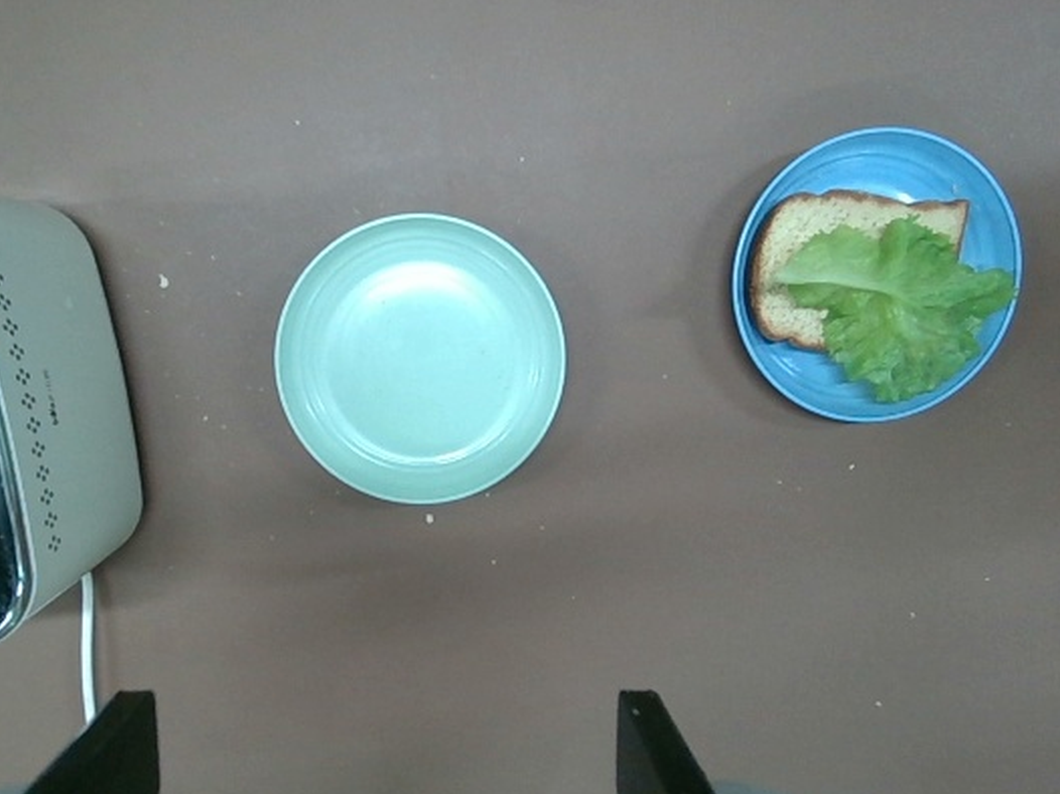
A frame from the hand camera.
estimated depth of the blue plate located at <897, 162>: 0.535 m
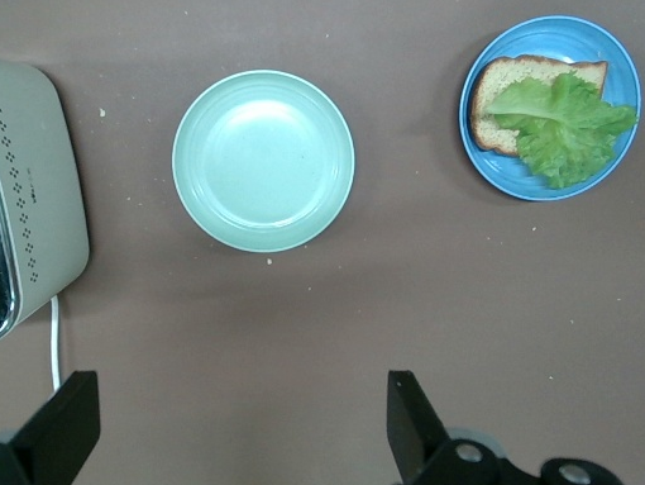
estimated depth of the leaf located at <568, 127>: 0.511 m
